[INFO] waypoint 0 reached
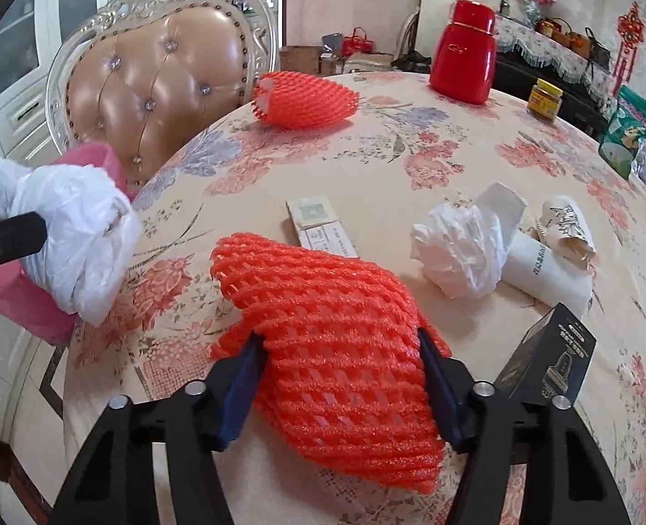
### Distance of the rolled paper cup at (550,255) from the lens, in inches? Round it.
6 in

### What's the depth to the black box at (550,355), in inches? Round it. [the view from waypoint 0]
4 in

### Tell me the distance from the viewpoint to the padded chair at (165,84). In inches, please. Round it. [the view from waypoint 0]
16 in

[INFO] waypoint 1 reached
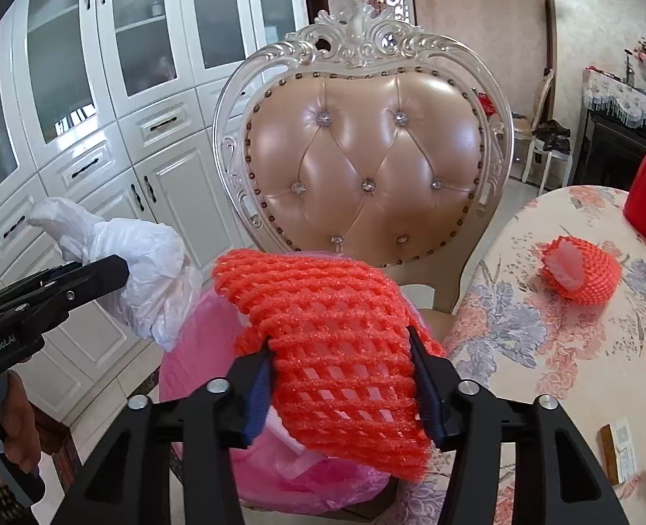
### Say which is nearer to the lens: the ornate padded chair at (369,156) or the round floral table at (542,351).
The round floral table

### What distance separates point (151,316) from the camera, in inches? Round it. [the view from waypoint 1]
5 in

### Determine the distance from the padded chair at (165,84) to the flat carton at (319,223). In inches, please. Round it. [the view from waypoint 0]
19 in

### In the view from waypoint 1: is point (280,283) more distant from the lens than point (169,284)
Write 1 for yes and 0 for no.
0

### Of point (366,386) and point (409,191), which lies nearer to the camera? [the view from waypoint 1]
Point (366,386)

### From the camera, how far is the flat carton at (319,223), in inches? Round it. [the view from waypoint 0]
7 in

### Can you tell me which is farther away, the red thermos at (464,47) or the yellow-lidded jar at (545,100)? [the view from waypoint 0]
The yellow-lidded jar

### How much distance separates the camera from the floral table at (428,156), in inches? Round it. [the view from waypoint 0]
11 in

